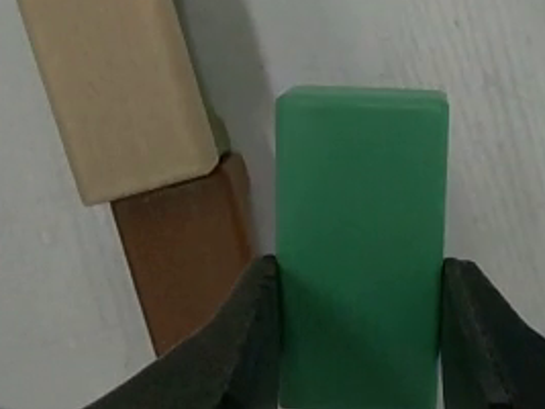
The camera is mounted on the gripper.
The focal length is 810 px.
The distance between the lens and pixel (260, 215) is 8.7 inches.
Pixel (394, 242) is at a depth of 5.5 inches.
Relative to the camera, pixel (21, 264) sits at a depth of 9.0 inches.
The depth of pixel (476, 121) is 8.2 inches.
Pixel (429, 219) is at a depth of 5.4 inches.
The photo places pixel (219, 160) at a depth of 7.7 inches.
